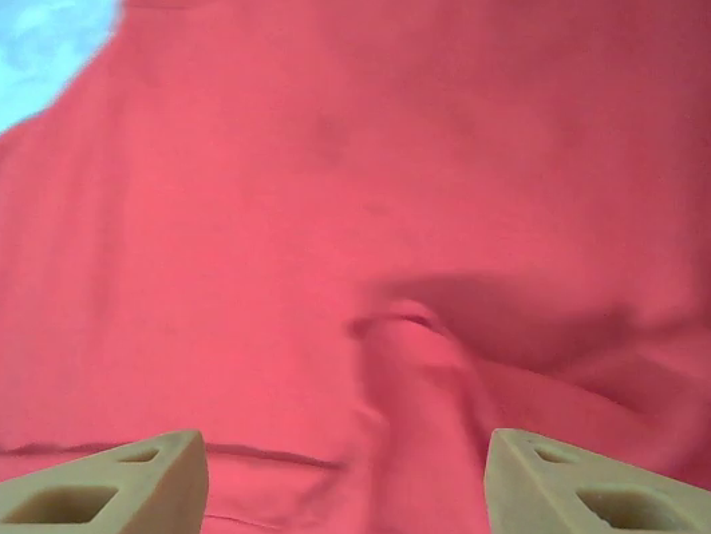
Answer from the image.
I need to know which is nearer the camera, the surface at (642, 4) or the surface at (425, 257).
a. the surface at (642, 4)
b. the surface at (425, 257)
a

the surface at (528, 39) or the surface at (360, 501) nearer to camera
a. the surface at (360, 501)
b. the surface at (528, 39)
b

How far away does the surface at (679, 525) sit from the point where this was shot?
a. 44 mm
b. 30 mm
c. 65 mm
c

